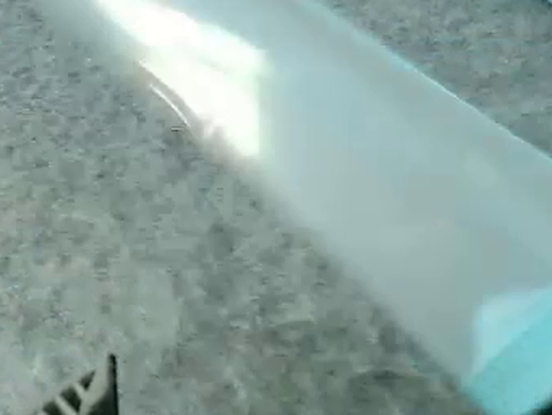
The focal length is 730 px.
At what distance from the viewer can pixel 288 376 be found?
0.191m

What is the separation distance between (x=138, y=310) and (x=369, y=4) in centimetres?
12.2

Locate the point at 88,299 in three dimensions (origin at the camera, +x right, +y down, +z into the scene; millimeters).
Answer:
(-55, 27, 209)

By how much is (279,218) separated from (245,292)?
25mm

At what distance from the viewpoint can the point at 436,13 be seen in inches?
9.36

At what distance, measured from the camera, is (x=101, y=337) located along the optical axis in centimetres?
20.3

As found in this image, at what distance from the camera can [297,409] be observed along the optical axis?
0.612 ft

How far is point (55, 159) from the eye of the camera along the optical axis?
23.4 cm

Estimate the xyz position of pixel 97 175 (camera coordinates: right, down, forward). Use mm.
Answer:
(-56, -10, 228)

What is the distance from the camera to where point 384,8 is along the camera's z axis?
24.2cm

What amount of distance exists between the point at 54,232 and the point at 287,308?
0.078 metres

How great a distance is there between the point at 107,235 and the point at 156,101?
5.0 cm

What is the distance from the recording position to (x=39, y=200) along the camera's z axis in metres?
0.227

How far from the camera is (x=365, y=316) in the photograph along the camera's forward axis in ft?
0.641

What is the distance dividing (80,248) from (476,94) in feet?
0.411

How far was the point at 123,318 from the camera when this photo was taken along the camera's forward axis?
8.06 inches

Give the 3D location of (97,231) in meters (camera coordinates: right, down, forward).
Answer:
(-0.054, 0.007, 0.219)
